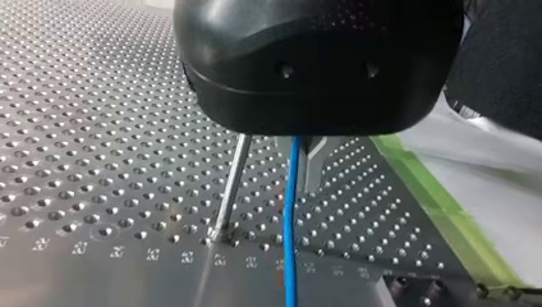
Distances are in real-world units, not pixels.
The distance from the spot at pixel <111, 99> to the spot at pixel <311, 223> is 0.236m.
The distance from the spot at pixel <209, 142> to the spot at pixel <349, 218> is 0.145m.
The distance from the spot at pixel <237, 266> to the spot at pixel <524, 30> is 0.739m.
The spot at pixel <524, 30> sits 0.709m from the camera.
